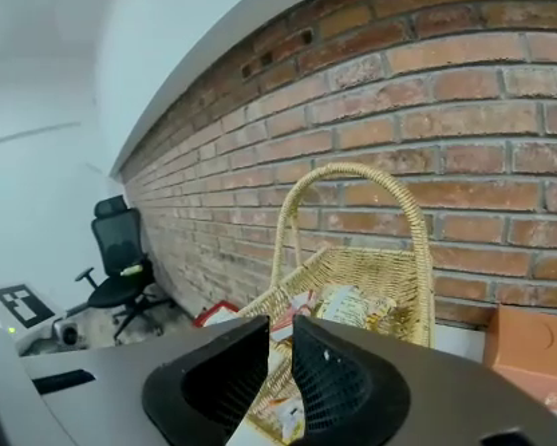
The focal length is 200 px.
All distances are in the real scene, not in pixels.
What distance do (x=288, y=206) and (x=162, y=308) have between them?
6.927 ft

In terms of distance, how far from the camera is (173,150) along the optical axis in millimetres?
869

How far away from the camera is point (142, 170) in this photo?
4.305 ft

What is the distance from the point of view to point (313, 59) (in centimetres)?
34.8

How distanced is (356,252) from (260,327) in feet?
0.73

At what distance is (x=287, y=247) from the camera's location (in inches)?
22.16

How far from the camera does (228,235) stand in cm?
74.8

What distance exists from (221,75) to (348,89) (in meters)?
0.41

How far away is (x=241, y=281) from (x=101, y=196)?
2313 millimetres

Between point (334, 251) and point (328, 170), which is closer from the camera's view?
point (328, 170)

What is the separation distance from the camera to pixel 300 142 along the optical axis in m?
0.43

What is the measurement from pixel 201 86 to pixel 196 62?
16.7 cm

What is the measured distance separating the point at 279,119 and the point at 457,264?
48.4cm

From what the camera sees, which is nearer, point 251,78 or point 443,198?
point 443,198

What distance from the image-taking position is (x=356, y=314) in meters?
0.14

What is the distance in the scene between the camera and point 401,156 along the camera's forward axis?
31.3cm

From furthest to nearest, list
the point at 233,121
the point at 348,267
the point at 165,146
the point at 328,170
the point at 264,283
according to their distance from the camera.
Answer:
the point at 165,146, the point at 264,283, the point at 233,121, the point at 348,267, the point at 328,170

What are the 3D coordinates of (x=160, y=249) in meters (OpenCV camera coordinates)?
(-0.994, 0.228, 1.551)

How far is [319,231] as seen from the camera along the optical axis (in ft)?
1.56

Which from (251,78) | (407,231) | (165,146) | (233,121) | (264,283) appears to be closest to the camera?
(407,231)

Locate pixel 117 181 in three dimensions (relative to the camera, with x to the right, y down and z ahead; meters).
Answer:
(-1.930, -0.490, 2.019)

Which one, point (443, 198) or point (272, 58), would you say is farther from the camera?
point (272, 58)

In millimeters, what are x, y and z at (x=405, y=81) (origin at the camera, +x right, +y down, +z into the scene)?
(213, -238, 264)
